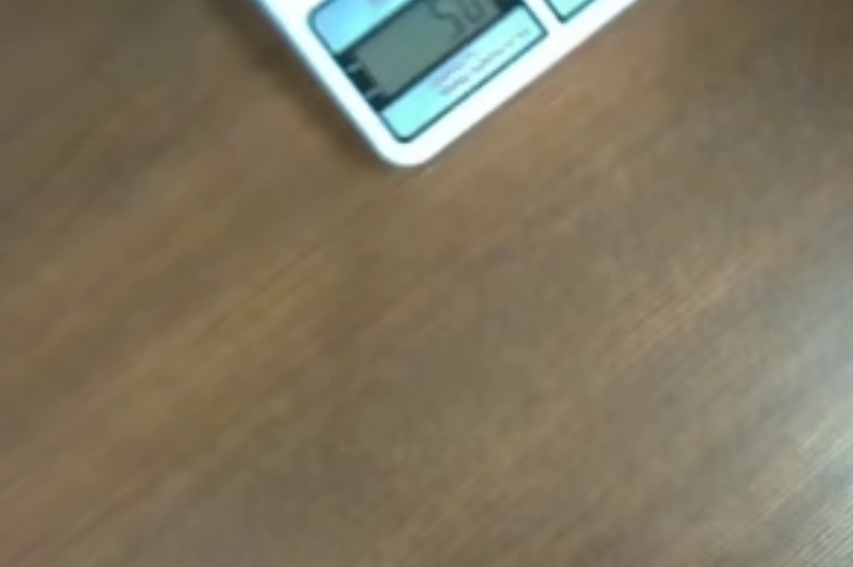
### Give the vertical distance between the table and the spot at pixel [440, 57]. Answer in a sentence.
Relative to the table, the height of the spot at pixel [440, 57] is 0.7 in.

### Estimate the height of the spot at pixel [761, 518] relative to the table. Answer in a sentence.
Measured up from the table, the spot at pixel [761, 518] is at 0.0 in.

